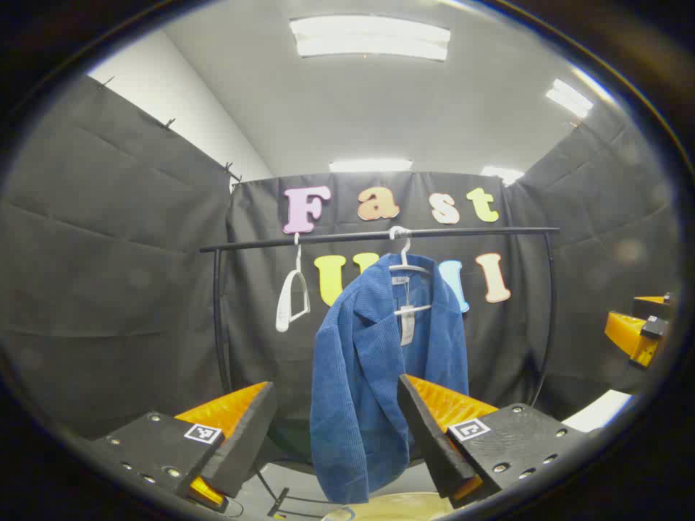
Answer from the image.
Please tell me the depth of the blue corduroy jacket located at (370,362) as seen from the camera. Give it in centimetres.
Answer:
It's roughly 33.4 centimetres from the lens.
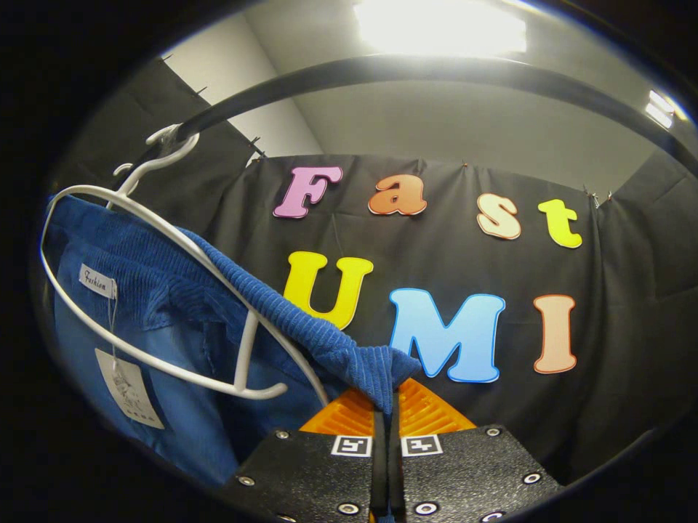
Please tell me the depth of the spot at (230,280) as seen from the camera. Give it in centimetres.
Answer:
It's roughly 12.6 centimetres from the lens.
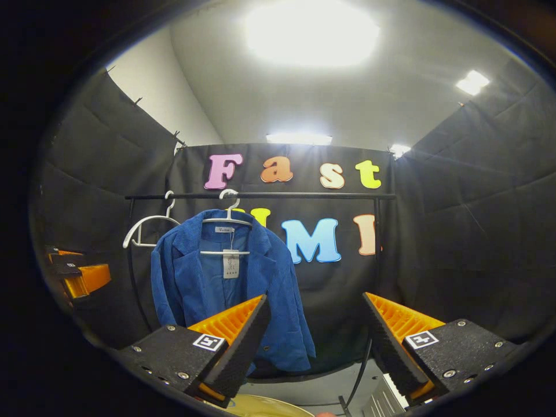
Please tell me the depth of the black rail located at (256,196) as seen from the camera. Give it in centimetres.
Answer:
It's roughly 48.7 centimetres from the lens.
